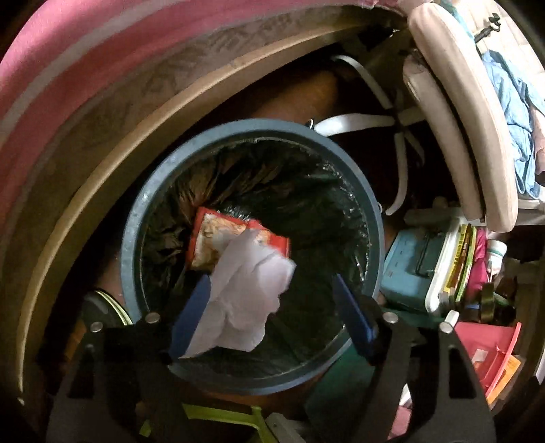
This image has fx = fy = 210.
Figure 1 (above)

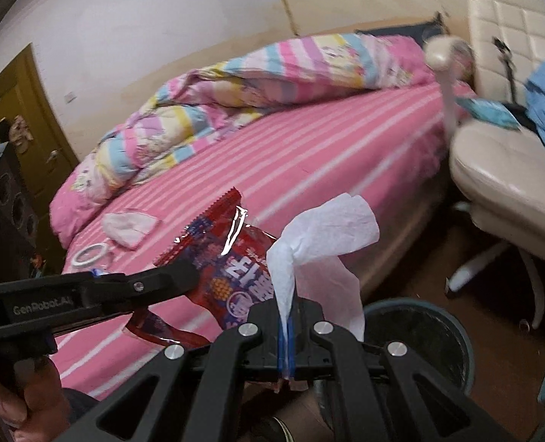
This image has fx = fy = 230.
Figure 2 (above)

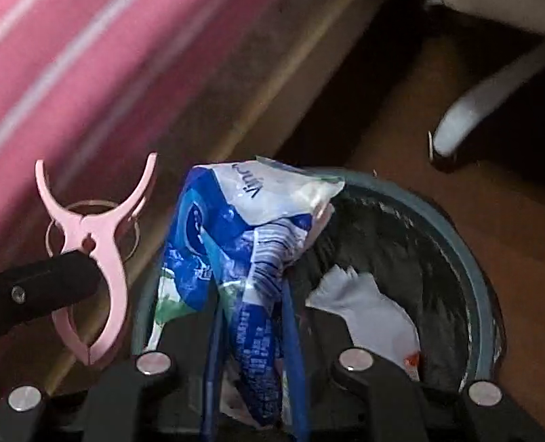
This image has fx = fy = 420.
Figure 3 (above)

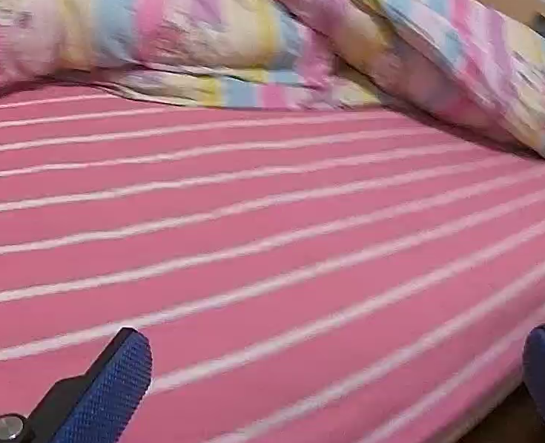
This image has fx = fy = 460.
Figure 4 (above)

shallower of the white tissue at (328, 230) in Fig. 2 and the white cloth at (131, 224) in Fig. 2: the white tissue
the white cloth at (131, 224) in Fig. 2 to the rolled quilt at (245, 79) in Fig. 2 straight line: 0.606 m
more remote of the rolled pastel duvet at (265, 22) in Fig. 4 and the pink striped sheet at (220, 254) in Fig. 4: the rolled pastel duvet
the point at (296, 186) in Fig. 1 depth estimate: 0.269 m
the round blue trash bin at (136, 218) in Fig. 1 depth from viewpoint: 0.124 m
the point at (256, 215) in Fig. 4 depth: 0.572 m
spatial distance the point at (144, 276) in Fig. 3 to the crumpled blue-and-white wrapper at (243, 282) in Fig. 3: 0.336 m
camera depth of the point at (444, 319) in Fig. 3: 0.328 m
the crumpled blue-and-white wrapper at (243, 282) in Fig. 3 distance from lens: 0.107 m
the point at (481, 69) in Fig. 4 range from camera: 0.837 m
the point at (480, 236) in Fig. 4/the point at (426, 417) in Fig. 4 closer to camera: the point at (426, 417) in Fig. 4
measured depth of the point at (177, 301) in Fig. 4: 0.440 m
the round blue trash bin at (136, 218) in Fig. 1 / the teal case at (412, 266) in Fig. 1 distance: 0.716 m
